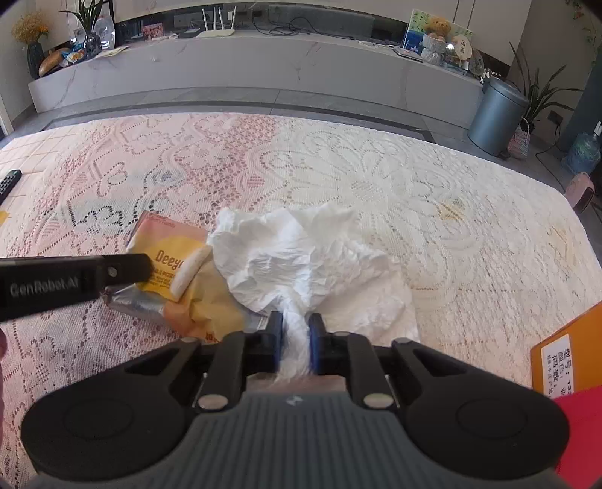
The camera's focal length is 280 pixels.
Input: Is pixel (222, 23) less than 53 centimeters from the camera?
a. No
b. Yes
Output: a
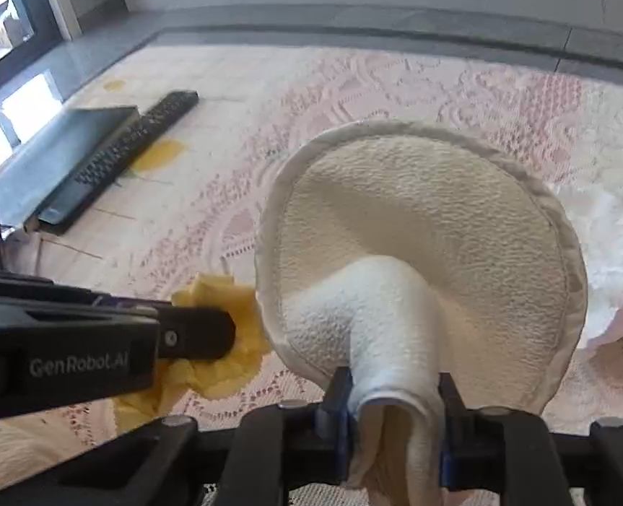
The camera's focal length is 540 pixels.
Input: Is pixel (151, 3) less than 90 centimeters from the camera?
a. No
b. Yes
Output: a
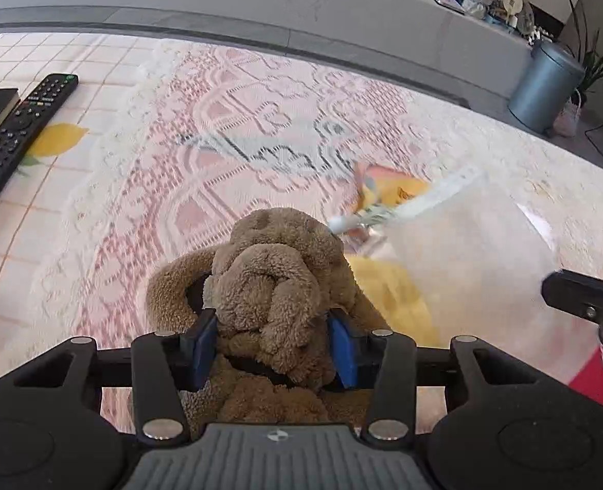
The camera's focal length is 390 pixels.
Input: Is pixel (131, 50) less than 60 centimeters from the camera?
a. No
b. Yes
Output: b
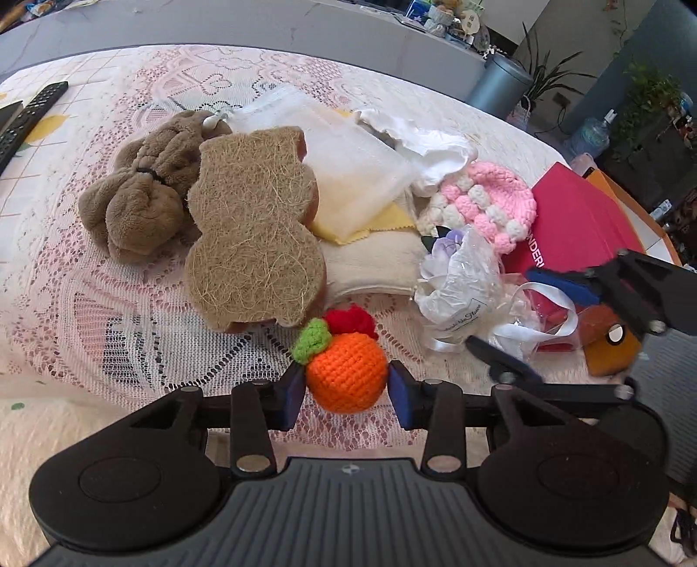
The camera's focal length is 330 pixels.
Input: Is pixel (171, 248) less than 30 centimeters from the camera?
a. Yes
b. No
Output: a
